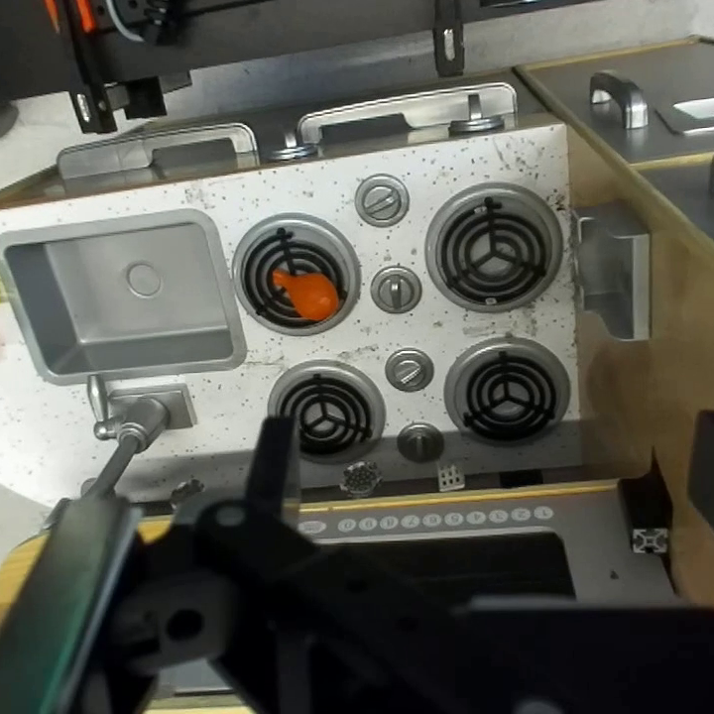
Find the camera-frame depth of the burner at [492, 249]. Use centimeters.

70.8

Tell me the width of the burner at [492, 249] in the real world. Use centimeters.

12.9

